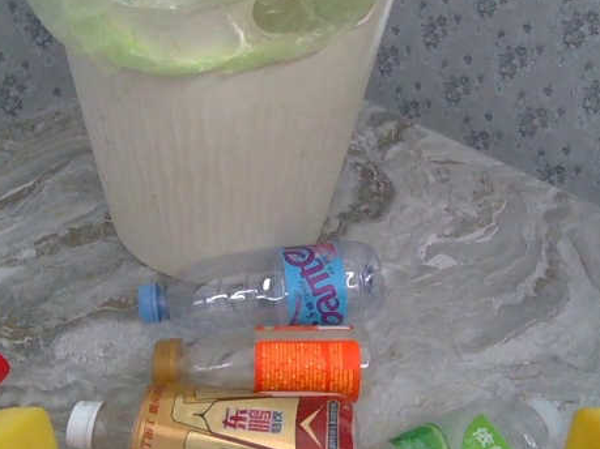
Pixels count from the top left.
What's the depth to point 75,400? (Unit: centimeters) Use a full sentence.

Point 75,400 appears at a camera distance of 37.4 cm.

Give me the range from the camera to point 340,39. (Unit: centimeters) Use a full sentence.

The estimated depth of point 340,39 from the camera is 32.4 cm.

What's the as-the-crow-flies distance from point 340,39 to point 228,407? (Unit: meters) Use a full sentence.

The estimated distance from point 228,407 to point 340,39 is 0.241 m.

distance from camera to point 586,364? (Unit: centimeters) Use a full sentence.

Point 586,364 is at a depth of 45.7 cm.

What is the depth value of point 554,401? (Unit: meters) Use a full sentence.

The distance between the lens and point 554,401 is 0.425 m.

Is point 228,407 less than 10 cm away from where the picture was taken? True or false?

False

